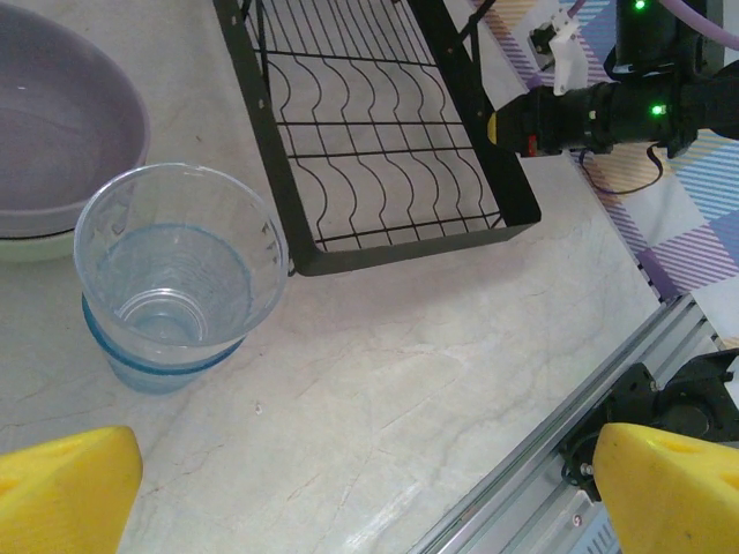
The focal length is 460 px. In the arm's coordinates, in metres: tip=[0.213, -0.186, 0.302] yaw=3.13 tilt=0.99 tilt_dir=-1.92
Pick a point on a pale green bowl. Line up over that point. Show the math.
Pale green bowl: pixel (35, 245)
Going straight down, the gripper lands at: (188, 484)
Gap right in the picture ≈ -0.118 m
Gap up in the picture ≈ 0.130 m
Picture right, in the arm's axes = (cos(yaw), sin(yaw)) = (cos(3.13), sin(3.13)) = (-1.000, 0.012)
Picture up, in the arm's axes = (-sin(yaw), cos(yaw)) = (-0.012, -1.000)
Move = gap right × picture right + gap up × picture up = -0.118 × (-1.000, 0.012) + 0.130 × (-0.012, -1.000) = (0.116, -0.131) m
New position = tip + move = (0.213, -0.186) + (0.116, -0.131) = (0.329, -0.317) m
Length of the move = √(0.116² + (-0.131)²) = 0.175 m
Lined up before the move (within 0.02 m)? 0.175 ≥ 0.02, so no
